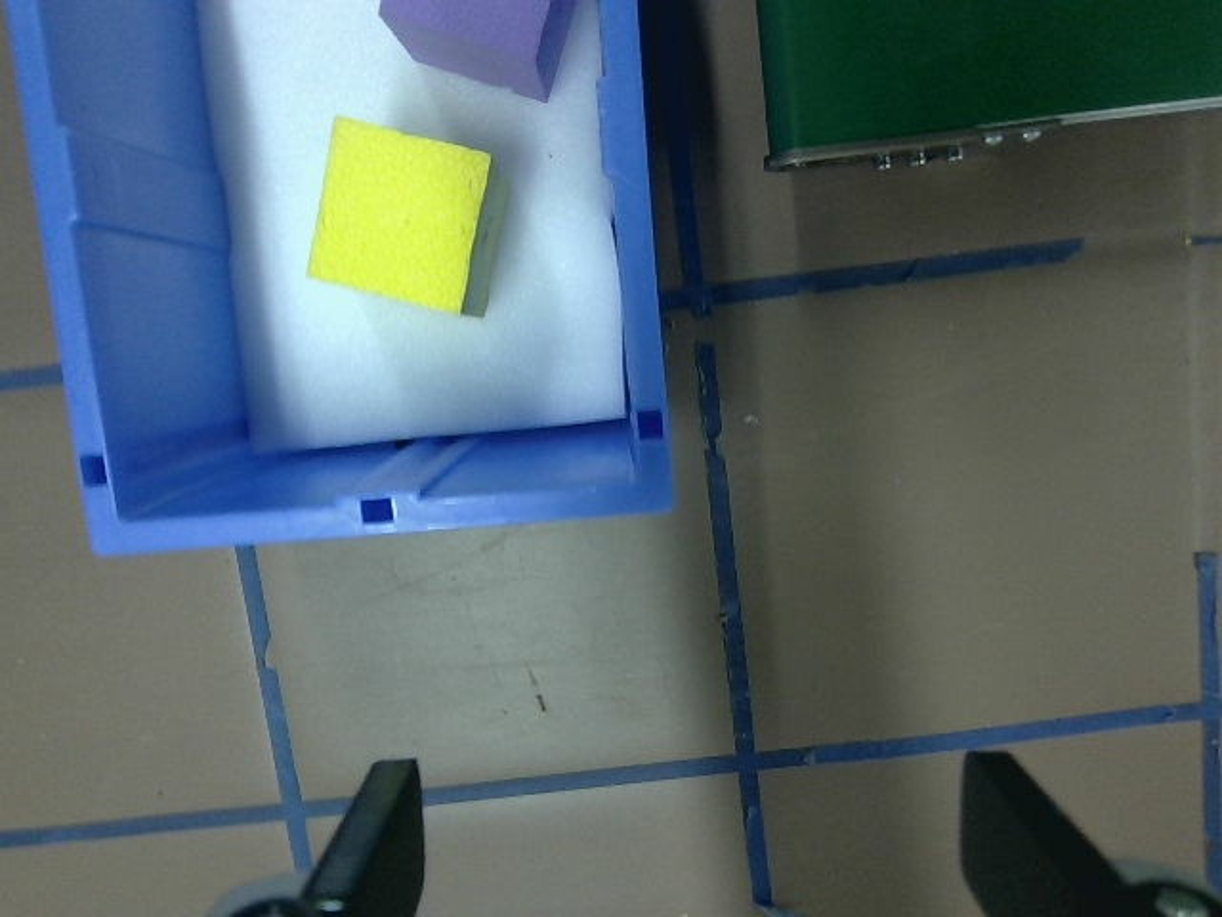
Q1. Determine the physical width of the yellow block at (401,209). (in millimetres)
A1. Looks like 59 millimetres.

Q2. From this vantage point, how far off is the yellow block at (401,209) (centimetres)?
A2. That's 33.3 centimetres.

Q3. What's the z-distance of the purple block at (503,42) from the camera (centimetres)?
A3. About 32.5 centimetres.

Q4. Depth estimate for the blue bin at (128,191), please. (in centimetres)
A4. 32.3 centimetres, roughly.

